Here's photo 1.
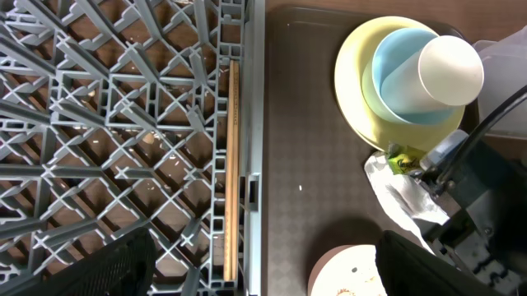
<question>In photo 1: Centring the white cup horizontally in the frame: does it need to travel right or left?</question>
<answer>Left.</answer>
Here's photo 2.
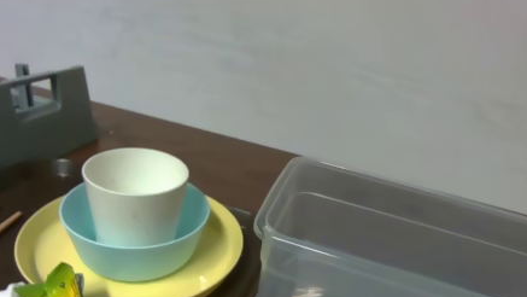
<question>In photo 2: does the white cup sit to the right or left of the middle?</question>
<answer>Left.</answer>
